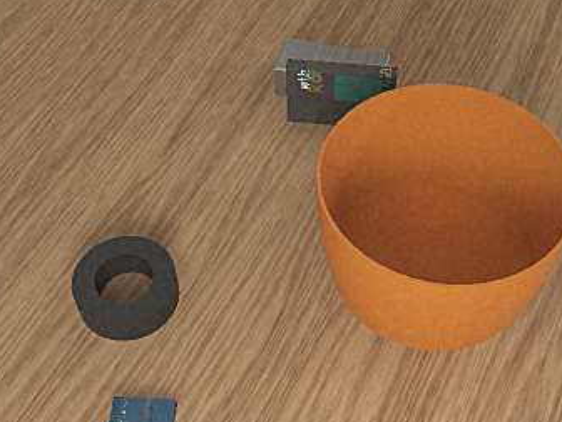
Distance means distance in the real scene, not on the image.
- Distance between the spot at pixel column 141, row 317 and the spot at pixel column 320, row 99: 18.3 centimeters
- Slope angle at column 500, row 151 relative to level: 84 degrees
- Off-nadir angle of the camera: 37 degrees
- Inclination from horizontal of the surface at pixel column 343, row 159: 85 degrees
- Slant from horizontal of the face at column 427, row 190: 2 degrees
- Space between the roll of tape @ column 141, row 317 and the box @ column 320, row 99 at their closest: 13.1 centimeters
